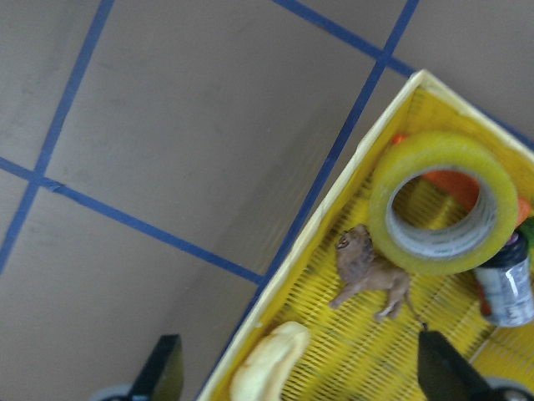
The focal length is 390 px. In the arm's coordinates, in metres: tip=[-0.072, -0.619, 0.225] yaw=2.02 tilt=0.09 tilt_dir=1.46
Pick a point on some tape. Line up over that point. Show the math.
Tape: at (456, 248)
Spot straight below the gripper: (265, 228)
Error right in the picture ≈ 0.154 m
Error up in the picture ≈ -0.008 m
Picture right, in the arm's axes = (cos(yaw), sin(yaw)) = (cos(2.02), sin(2.02)) = (-0.434, 0.901)
Picture up, in the arm's axes = (-sin(yaw), cos(yaw)) = (-0.901, -0.434)
Move = error right * picture right + error up * picture up = 0.154 * (-0.434, 0.901) + (-0.008) * (-0.901, -0.434) = (-0.060, 0.142) m
Goal = tip + move = (-0.072, -0.619) + (-0.060, 0.142) = (-0.132, -0.477) m
Length of the move = sqrt((-0.060)^2 + 0.142^2) = 0.154 m
Lined up before moving (within 0.02 m)? 0.154 >= 0.02, so no
